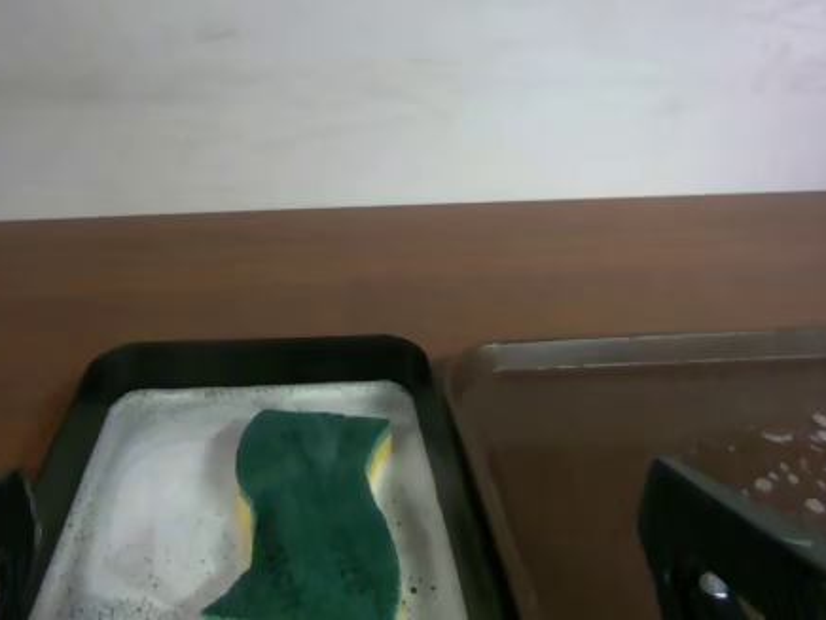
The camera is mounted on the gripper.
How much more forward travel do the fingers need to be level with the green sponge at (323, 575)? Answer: I'd say 8.8 centimetres.
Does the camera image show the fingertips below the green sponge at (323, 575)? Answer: No.
